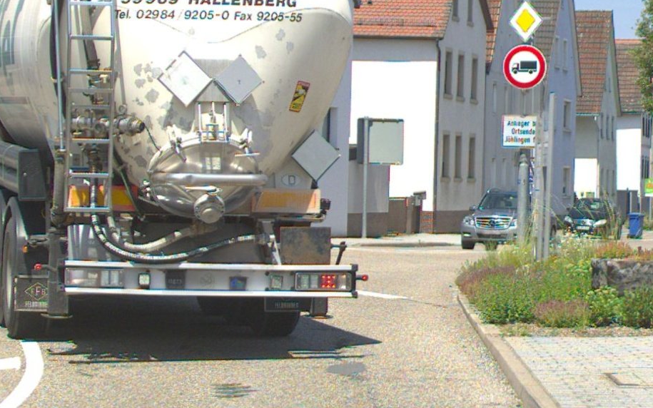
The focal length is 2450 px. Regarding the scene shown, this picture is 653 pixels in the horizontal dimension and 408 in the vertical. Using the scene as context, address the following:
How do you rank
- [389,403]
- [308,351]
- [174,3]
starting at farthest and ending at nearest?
[308,351] > [174,3] > [389,403]

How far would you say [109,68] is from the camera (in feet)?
61.1

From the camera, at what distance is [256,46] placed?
60.8ft

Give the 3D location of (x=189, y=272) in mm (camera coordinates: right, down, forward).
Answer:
(-1031, 509, 18417)

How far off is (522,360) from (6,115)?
8.84 m

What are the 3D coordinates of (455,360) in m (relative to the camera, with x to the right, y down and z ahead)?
(1.02, 1.23, 19.29)

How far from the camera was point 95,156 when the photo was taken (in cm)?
1912

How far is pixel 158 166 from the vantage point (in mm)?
18819

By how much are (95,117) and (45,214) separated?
2.80 ft

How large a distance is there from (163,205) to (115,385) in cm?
202

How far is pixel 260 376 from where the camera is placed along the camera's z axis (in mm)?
17984

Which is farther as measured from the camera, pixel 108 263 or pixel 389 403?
pixel 108 263

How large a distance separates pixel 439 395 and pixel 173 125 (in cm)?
340

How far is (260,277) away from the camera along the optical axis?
18.5 m

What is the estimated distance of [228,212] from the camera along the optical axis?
60.5ft

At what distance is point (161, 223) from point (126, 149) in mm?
2905

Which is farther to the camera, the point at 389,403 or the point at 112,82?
the point at 112,82

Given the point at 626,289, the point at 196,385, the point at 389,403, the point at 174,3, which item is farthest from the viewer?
the point at 626,289

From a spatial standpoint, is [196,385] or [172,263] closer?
[196,385]

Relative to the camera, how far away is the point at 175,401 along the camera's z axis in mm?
15993

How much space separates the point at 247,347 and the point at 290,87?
298 centimetres

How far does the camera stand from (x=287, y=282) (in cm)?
1861

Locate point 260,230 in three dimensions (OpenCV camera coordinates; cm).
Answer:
(-52, 21, 1931)
